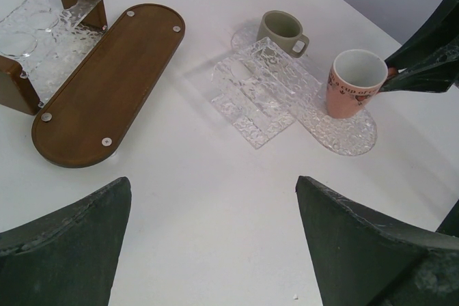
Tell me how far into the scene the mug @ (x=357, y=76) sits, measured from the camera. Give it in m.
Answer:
About 0.407 m from the camera.
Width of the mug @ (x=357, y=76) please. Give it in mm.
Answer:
Maybe 64 mm.
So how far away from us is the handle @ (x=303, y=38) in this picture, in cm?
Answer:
Looks like 46.0 cm.
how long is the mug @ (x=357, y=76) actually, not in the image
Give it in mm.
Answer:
I'd put the mug @ (x=357, y=76) at 101 mm.
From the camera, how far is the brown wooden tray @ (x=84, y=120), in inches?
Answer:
The depth is 13.8 in.
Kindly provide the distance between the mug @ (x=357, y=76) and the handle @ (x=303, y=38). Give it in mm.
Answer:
It comes to 108 mm.
